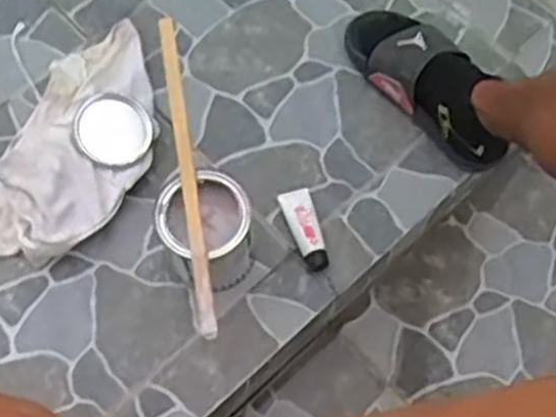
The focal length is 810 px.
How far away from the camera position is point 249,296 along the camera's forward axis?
0.942m

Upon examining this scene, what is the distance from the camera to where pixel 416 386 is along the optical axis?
106.6 centimetres

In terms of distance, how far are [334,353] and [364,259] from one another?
0.171 meters

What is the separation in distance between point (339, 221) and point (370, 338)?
19.5 cm

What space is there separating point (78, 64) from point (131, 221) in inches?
8.41

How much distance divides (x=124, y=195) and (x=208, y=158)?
0.374ft

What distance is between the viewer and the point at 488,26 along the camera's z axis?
1.041 meters

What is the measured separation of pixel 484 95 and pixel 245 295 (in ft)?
1.155

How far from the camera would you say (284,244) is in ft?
3.125

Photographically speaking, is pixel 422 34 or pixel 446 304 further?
pixel 446 304

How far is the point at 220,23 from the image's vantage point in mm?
1051

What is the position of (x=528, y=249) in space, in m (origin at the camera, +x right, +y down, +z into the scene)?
(0.349, 0.057, 1.110)

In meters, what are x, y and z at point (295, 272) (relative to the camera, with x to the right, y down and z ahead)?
(0.021, 0.075, 0.945)

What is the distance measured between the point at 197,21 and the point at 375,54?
249mm

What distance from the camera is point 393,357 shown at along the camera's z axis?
1068 millimetres

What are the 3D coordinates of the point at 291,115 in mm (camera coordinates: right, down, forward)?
(17, -116, 1009)

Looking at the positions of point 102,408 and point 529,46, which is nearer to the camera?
point 102,408

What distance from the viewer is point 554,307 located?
109.4 cm

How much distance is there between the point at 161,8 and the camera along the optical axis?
106.6 centimetres

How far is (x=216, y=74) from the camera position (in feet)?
3.360
